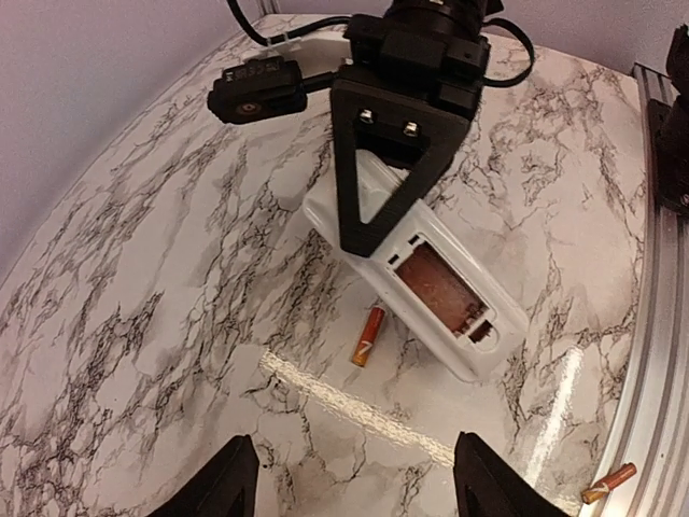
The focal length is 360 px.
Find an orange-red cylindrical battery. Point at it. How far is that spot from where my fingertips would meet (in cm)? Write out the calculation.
Where the fingertips would meet: at (355, 455), depth ≈ 9.3 cm
Orange-red cylindrical battery: at (367, 339), depth ≈ 24.9 cm
Forward = object depth - fingertip depth = 24.9 - 9.3 = 15.6 cm
Right of the fingertips ≈ 1.0 cm
Down from the fingertips ≈ -0.2 cm
Total distance = √(forward² + right² + down²) = √(15.6² + 1.0² + (-0.2)²) = 15.6 cm
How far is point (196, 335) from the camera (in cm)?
28.2
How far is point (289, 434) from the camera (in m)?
0.232
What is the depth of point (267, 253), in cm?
31.1
